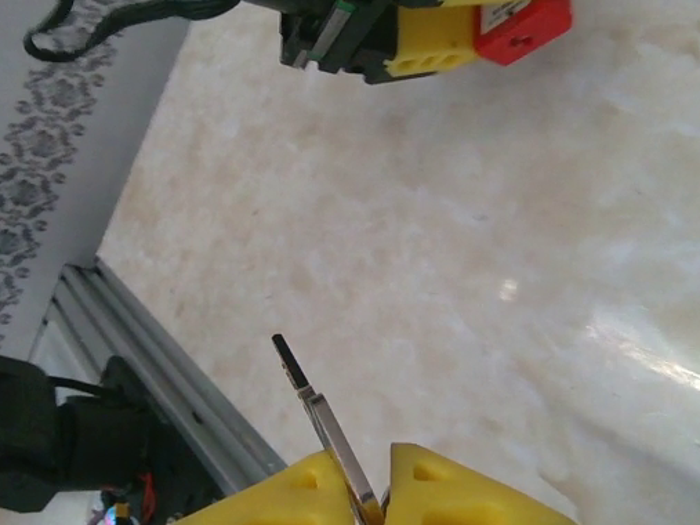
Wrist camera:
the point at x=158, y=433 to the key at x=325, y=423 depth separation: 32.0 centimetres
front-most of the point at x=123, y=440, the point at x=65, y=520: the point at x=123, y=440
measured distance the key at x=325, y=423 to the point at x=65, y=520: 53.1 centimetres
